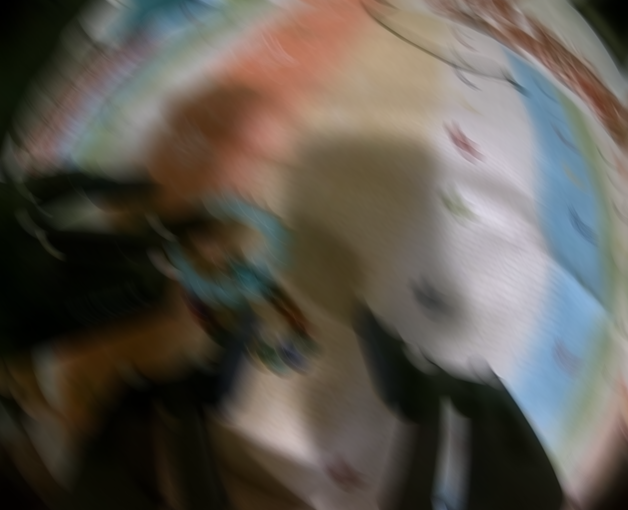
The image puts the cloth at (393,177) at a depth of 5.1 inches.
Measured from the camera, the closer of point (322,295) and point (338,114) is point (322,295).
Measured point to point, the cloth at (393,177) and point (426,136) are 1.8 inches apart.
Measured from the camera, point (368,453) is 3.8 inches away.
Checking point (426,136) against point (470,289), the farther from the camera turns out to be point (426,136).
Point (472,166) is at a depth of 5.0 inches.
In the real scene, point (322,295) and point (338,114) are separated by 4.7 inches, point to point.
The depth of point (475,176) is 4.9 inches.
